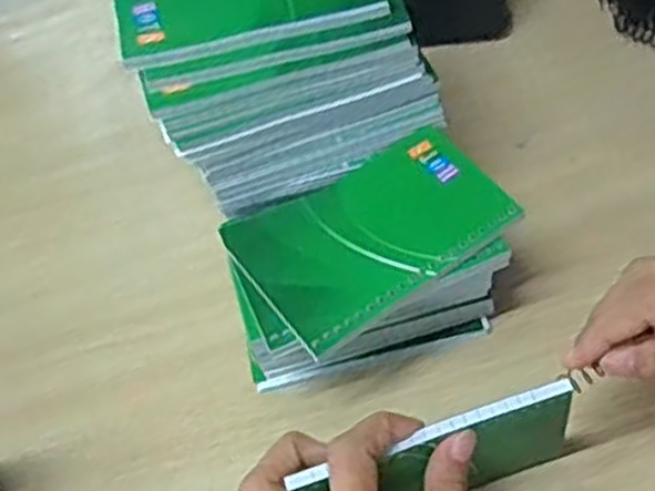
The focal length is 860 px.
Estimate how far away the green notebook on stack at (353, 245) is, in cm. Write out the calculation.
Edge pixels: (264, 299), (476, 164)
Real span: about 12.6 cm
Span in pixels = sqrt((476 - 264)^2 + (299 - 164)^2) = 251 px
Depth = focal length * real span / span in pixels = 860 * 12.6 / 251 = 43.2 cm
